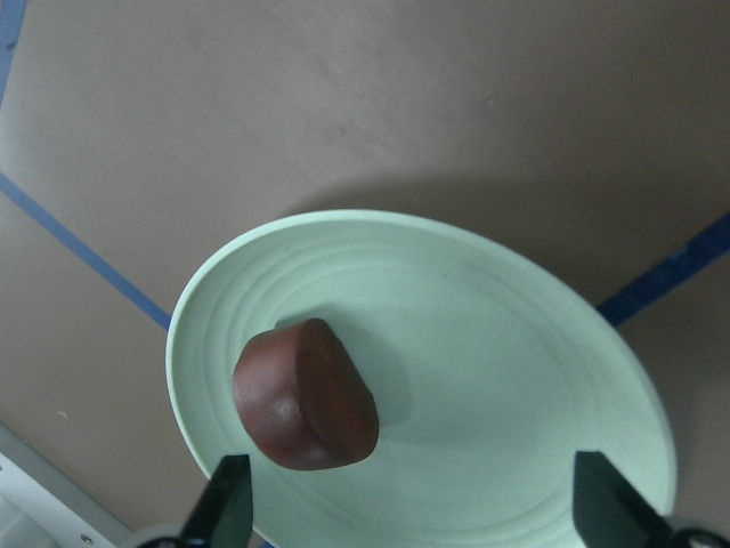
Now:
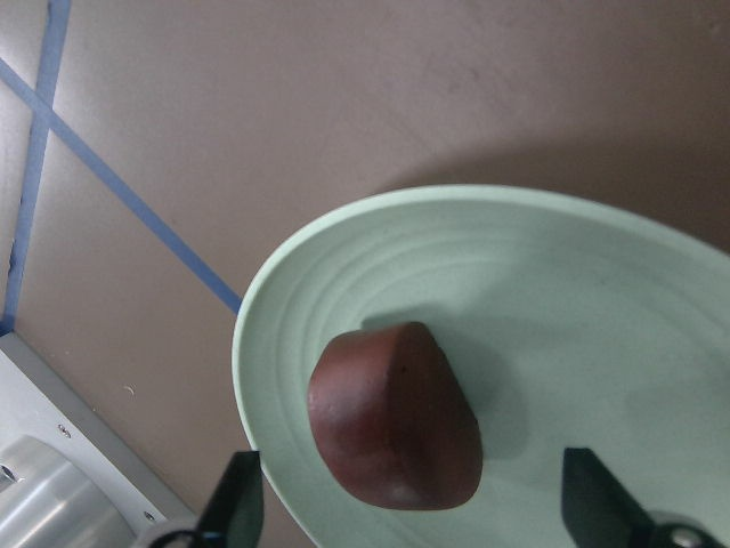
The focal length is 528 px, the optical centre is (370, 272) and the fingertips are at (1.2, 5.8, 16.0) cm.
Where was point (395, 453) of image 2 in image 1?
[307, 422]
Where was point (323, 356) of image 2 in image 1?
[243, 353]
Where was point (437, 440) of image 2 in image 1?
[339, 406]
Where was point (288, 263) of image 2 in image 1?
[208, 280]
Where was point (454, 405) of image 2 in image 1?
[351, 380]
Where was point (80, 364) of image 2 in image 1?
[12, 397]
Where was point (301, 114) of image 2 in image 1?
[214, 161]
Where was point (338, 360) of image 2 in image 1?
[255, 353]
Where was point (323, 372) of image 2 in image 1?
[244, 363]
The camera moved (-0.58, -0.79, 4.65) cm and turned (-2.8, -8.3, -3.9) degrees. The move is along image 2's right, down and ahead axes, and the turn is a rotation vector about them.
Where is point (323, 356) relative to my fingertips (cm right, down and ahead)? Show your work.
Match in image 1: (243, 353)
Lens distortion: small
With the camera's turn undone = (243, 353) rotated by (2.8, 8.3, 3.9) degrees = (318, 319)
Parallax in y = 319 - 356 = -37 px
Pixels from centre = 319 - 272 = 47 px
Depth = (focal length × move down - pixels from centre × move ahead) / parallax = (528 × (-0.79) - 47 × 4.65) / (-37) = (-417.12 - 218.55) / (-37) = -635.67 / (-37) = 17.2 cm
Right of the camera = (x - centre x) × depth / focal length = (323 - 370) × 17.2 / 528 = -1.5 cm
Down from the camera = (y - centre y) × depth / focal length = (356 - 272) × 17.2 / 528 = 2.7 cm
From the fingertips = (right, down, depth) - fingertips = (-1.5, 2.7, 17.2) - (1.2, 5.8, 16.0) = (-2.7, -3.1, 1.2) cm
Between the fingers? no
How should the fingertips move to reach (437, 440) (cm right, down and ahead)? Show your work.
Match in image 1: (339, 406)
Lens distortion: small
With the camera's turn undone = (339, 406) rotated by (2.8, 8.3, 3.9) degrees = (407, 379)
Parallax in y = 379 - 440 = -61 px
Pixels from centre = 379 - 272 = 107 px
Depth = (focal length × move down - pixels from centre × move ahead) / parallax = (528 × (-0.79) - 107 × 4.65) / (-61) = (-417.12 - 497.55) / (-61) = -914.67 / (-61) = 15.0 cm
Right of the camera = (x - centre x) × depth / focal length = (437 - 370) × 15.0 / 528 = 1.9 cm
Down from the camera = (y - centre y) × depth / focal length = (440 - 272) × 15.0 / 528 = 4.8 cm
From the fingertips = (right, down, depth) - fingertips = (1.9, 4.8, 15.0) - (1.2, 5.8, 16.0) = (0.7, -1.0, -1.0) cm
Between the fingers? maybe
